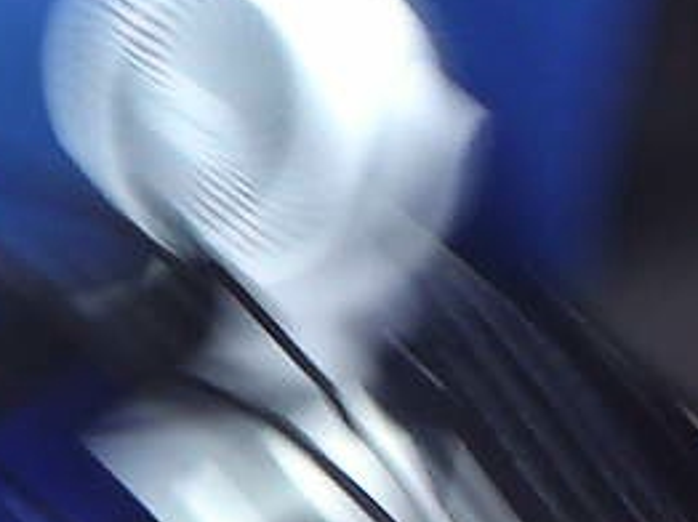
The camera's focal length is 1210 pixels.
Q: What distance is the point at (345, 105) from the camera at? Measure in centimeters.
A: Roughly 68.2 centimeters.
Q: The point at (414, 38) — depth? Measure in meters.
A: Roughly 0.732 meters.
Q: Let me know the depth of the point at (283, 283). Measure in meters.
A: Roughly 0.768 meters.
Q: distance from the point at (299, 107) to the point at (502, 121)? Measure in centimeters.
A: Roughly 19.7 centimeters.
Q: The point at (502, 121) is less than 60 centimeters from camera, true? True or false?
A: False.
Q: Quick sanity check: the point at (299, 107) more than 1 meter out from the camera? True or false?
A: False.
